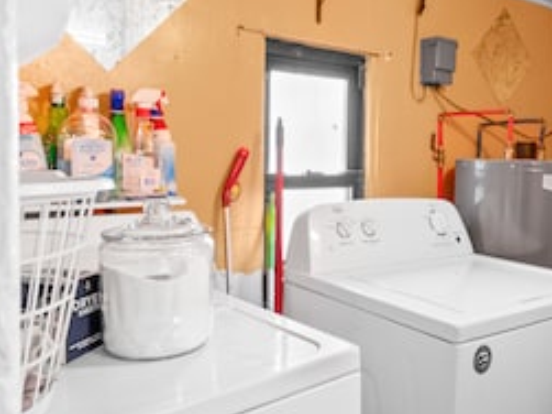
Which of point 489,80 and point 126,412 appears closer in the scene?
point 126,412

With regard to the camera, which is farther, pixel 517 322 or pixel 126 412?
pixel 517 322

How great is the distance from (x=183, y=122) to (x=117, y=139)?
0.30 m

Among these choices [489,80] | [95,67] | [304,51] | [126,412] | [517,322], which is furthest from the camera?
[489,80]

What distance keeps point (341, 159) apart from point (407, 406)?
1.48m

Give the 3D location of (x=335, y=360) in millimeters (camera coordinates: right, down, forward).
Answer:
(121, 293, 1128)

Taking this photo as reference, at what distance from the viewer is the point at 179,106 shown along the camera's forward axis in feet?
7.68

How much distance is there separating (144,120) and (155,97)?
0.09m

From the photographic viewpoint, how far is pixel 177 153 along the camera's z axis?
233 cm

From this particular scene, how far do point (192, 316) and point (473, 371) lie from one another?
0.80 m

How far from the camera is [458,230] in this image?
2.46 m

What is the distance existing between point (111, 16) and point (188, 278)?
138cm

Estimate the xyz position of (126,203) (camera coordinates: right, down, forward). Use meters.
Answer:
(-0.49, -0.02, 2.03)

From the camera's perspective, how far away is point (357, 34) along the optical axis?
2.76 meters

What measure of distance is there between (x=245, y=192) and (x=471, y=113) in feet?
4.71

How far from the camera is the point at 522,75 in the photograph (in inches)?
134

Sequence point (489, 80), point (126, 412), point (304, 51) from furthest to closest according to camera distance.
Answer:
point (489, 80)
point (304, 51)
point (126, 412)

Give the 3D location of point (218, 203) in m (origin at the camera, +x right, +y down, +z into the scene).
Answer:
(-0.22, -0.02, 2.44)

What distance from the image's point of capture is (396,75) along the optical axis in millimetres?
2905

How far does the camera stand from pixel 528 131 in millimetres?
3465

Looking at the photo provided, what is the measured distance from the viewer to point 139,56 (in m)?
2.25

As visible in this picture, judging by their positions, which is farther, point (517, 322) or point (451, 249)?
point (451, 249)

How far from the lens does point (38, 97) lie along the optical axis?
2061 millimetres
